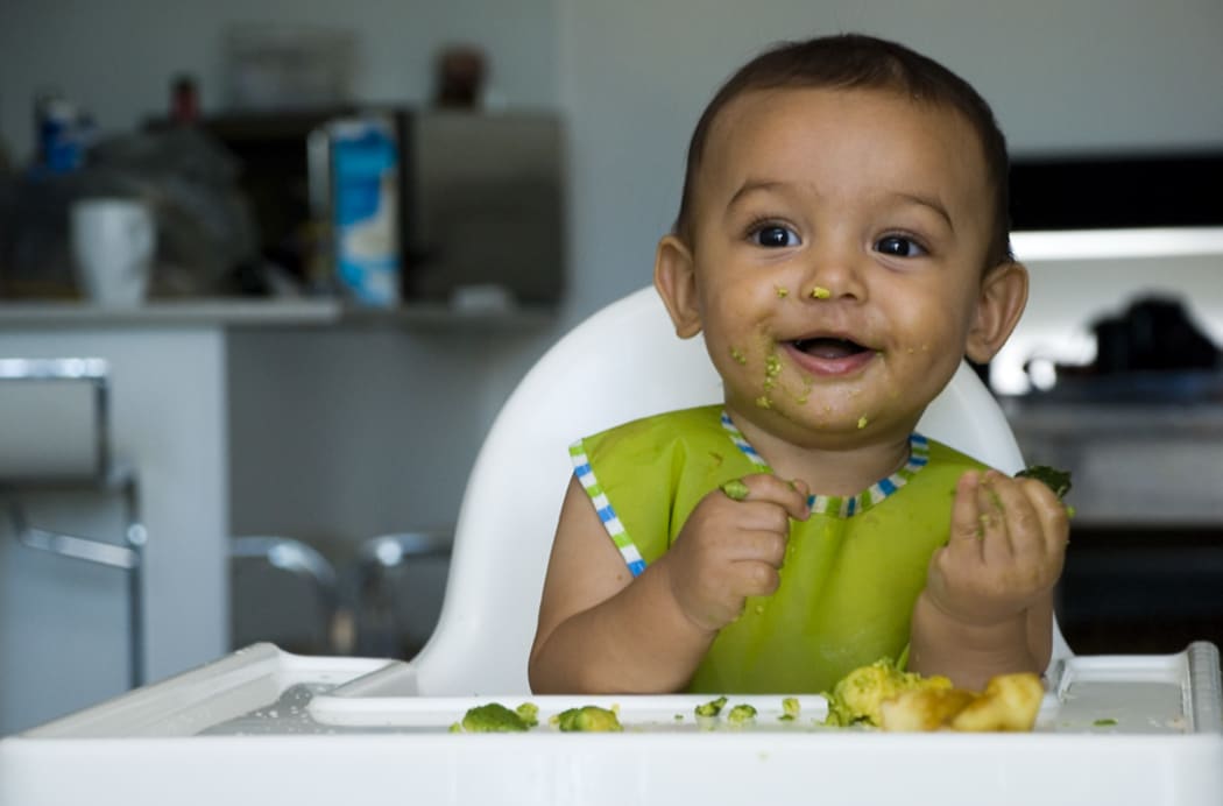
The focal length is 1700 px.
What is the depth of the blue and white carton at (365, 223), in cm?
346.7
